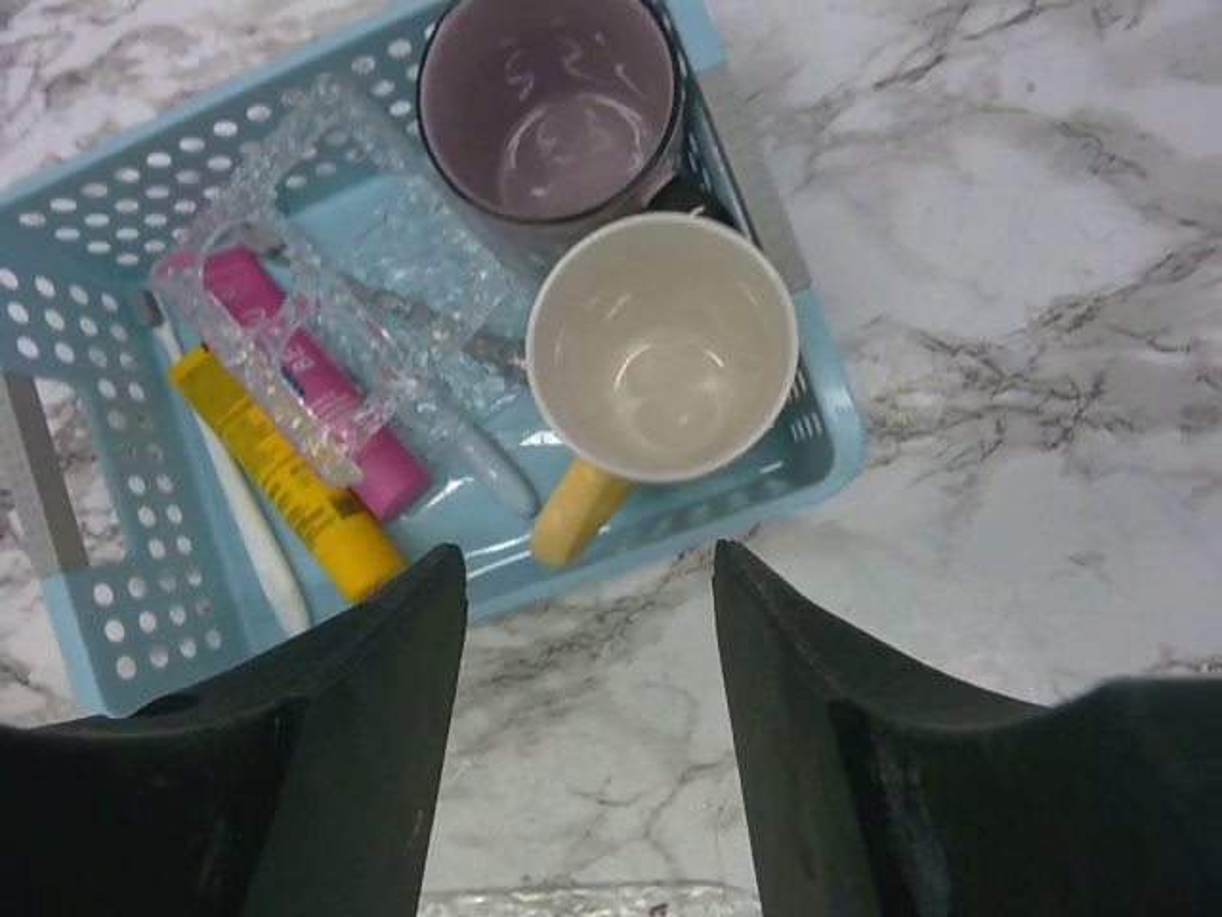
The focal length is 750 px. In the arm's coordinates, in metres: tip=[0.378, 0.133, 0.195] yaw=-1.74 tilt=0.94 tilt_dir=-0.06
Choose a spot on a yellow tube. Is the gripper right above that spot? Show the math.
Yellow tube: pixel (346, 539)
Where the gripper would land: (646, 540)
Offset right in the picture ≈ -0.132 m
Offset up in the picture ≈ 0.000 m
Picture right, in the arm's axes = (cos(yaw), sin(yaw)) = (cos(-1.74), sin(-1.74)) = (-0.168, -0.986)
Picture up, in the arm's axes = (-sin(yaw), cos(yaw)) = (0.986, -0.168)
Move = offset right × picture right + offset up × picture up = -0.132 × (-0.168, -0.986) + 0.000 × (0.986, -0.168) = (0.022, 0.130) m
New position = tip + move = (0.378, 0.133) + (0.022, 0.130) = (0.400, 0.263) m
Distance to move = √(0.022² + 0.130²) = 0.132 m
Lined up (within 0.02 m)? 0.132 ≥ 0.02, so no
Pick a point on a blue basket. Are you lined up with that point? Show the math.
Blue basket: pixel (163, 619)
Where the gripper would land: (646, 540)
Offset right in the picture ≈ -0.207 m
Offset up in the picture ≈ -0.032 m
Picture right, in the arm's axes = (cos(yaw), sin(yaw)) = (cos(-1.74), sin(-1.74)) = (-0.168, -0.986)
Picture up, in the arm's axes = (-sin(yaw), cos(yaw)) = (0.986, -0.168)
Move = offset right × picture right + offset up × picture up = -0.207 × (-0.168, -0.986) + (-0.032) × (0.986, -0.168) = (0.003, 0.209) m
New position = tip + move = (0.378, 0.133) + (0.003, 0.209) = (0.381, 0.342) m
Distance to move = √(0.003² + 0.209²) = 0.209 m
Lined up (within 0.02 m)? 0.209 ≥ 0.02, so no
